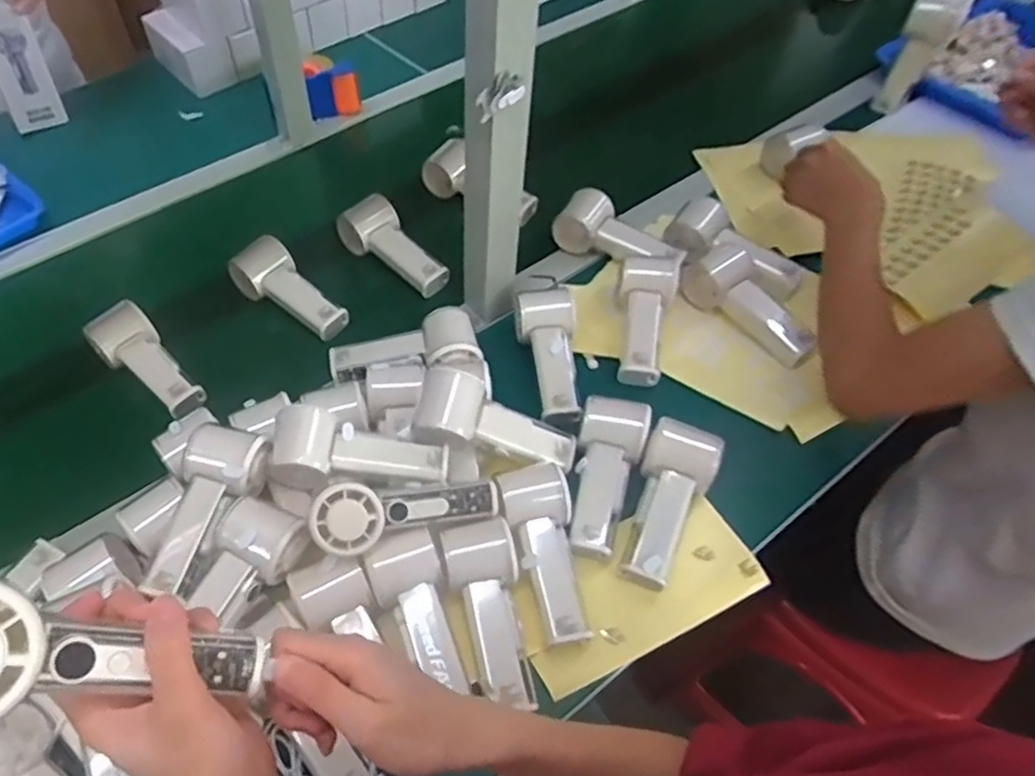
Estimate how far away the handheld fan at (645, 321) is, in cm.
71.0
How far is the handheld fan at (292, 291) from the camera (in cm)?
75.7
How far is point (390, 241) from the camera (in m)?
0.774
